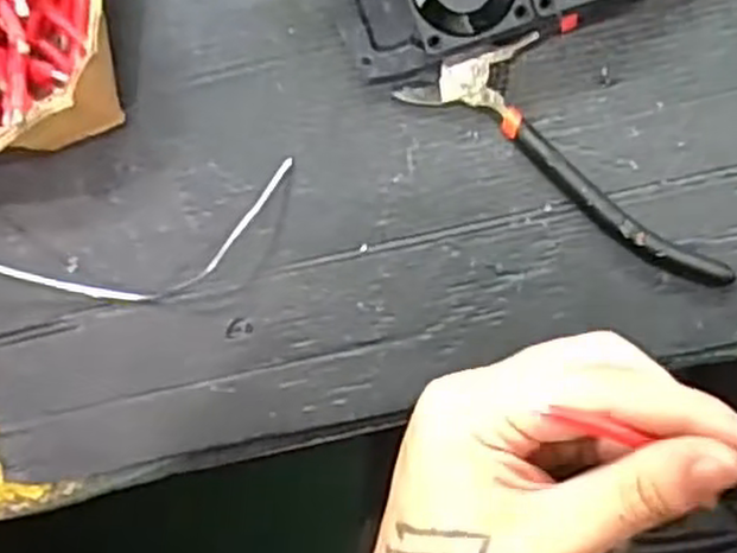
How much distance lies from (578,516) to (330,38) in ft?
0.67

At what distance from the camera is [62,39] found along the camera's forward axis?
1.167 ft

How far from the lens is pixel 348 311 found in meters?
0.36

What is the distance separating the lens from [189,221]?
37.0 centimetres

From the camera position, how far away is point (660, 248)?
325mm

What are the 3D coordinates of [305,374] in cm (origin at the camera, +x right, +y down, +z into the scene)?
(-2.3, 3.9, 36.9)

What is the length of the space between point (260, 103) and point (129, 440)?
0.15 metres

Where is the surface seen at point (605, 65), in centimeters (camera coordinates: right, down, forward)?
(9.3, -8.1, 33.3)

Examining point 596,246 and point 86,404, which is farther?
point 86,404

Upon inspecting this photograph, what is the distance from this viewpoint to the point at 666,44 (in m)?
0.33

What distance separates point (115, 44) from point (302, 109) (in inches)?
3.04

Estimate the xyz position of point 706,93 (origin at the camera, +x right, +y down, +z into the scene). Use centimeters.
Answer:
(13.1, -7.1, 32.7)

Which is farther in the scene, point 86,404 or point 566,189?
point 86,404

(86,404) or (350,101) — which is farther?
(86,404)

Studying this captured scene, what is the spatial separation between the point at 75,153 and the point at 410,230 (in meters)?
0.14

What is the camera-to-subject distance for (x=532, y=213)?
34.6 centimetres

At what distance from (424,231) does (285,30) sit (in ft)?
0.31

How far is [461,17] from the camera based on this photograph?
31.1 centimetres

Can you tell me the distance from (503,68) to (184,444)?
7.85 inches

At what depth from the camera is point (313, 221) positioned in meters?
0.36

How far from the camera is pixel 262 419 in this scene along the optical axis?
0.37 meters
